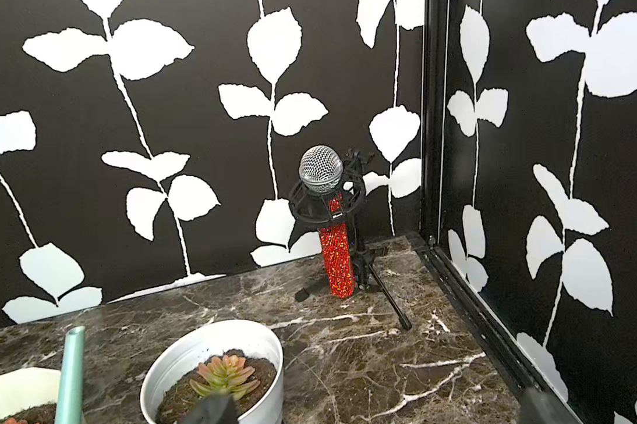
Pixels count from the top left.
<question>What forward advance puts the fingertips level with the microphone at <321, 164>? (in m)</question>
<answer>0.353 meters or so.</answer>
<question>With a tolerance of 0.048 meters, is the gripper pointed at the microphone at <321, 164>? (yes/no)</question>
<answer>No</answer>
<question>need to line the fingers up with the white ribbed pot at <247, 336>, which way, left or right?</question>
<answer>The white ribbed pot at <247, 336>? left.</answer>
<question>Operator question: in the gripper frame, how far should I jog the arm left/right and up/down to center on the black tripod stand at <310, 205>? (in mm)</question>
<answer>It's 80 millimeters to the left and 147 millimeters down.</answer>
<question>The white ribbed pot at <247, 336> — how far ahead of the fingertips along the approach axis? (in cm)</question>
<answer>25.6 centimeters ahead.</answer>
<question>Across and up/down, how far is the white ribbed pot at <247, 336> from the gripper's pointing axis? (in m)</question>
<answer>The alignment correction needed for the white ribbed pot at <247, 336> in the gripper frame is 0.141 meters to the left and 0.247 meters down.</answer>
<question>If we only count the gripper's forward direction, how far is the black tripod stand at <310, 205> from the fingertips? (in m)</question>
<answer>It's 0.355 meters.</answer>
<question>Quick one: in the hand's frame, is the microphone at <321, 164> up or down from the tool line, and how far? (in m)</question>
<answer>The up/down offset of the microphone at <321, 164> from the tool axis, in the tool frame, is 0.095 meters down.</answer>
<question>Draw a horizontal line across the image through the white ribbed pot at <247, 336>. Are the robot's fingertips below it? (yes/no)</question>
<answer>Yes.</answer>
